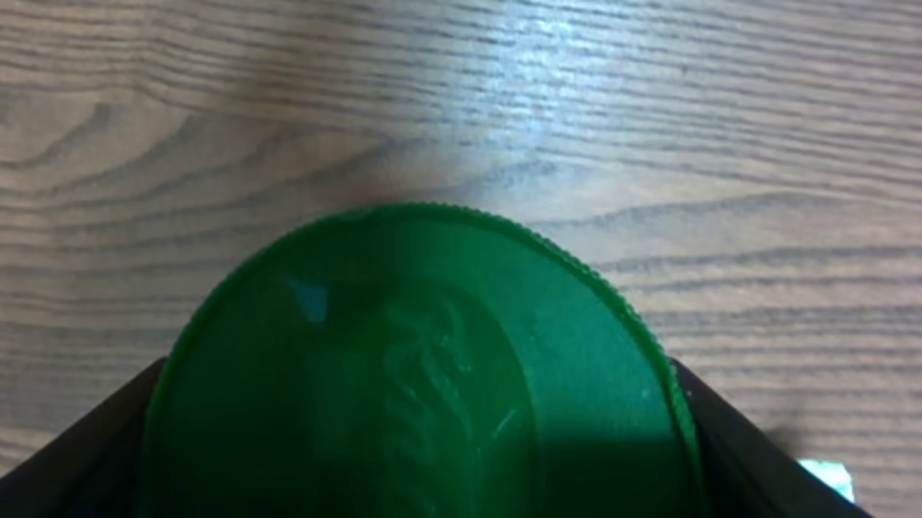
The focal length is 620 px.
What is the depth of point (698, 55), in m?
0.192
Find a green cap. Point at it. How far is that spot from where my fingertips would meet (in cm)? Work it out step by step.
Where the fingertips would meet: pixel (374, 396), depth ≈ 9.5 cm
Green cap: pixel (418, 373), depth ≈ 7.1 cm
Ahead = object depth − fingertip depth = 7.1 − 9.5 = -2.4 cm
Right of the fingertips ≈ 0.5 cm
Down from the fingertips ≈ -1.1 cm
Distance = √(ahead² + right² + down²) = √((-2.4)² + 0.5² + (-1.1)²) = 2.7 cm
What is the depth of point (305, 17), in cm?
19.4
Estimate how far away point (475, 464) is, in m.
0.069
